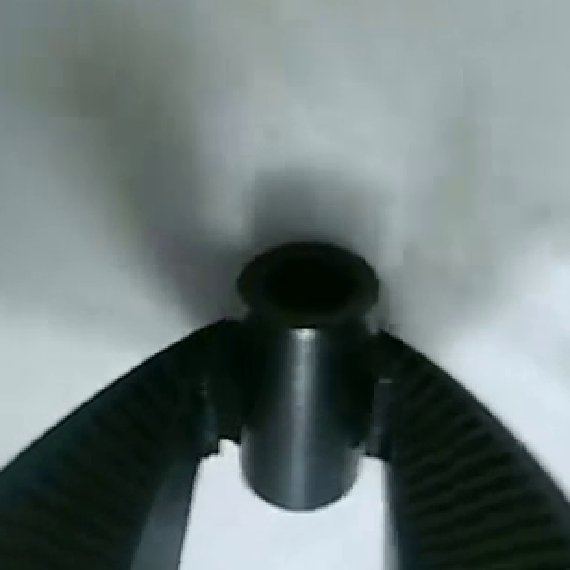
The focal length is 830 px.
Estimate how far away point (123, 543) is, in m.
0.087
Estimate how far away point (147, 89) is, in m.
0.115
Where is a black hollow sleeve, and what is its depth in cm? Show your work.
Pixel: (300, 430)
Edge pixels: (307, 243), (313, 509)
Apparent span = √((313 - 307)² + (509 - 243)²) = 266 px
Physical span ≈ 4.1 cm
Depth = focal length · physical span / apparent span = 830 · 4.1 / 266 = 12.8 cm
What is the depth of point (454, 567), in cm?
8.4
